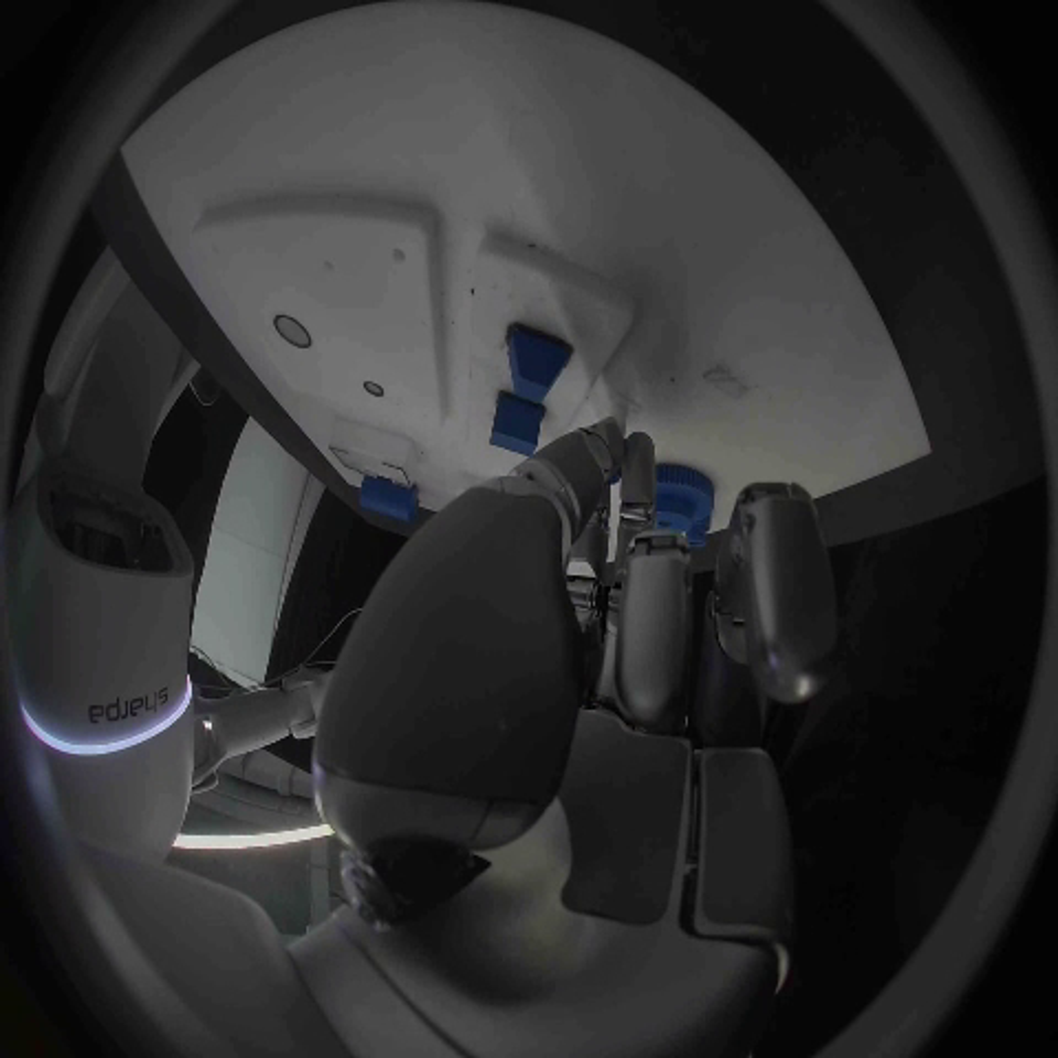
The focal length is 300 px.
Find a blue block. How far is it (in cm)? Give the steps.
Location: (516, 428)
Edges: (495, 419), (538, 428)
Apparent size = sqrt((538 - 495)**2 + (428 - 419)**2) = 44 px
True size ~ 1.8 cm
Distance from the camera = focal length * true size / apparent size = 300 * 1.8 / 44 = 12.3 cm
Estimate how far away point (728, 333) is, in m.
0.067
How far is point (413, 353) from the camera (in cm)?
11.0
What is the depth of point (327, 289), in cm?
8.1
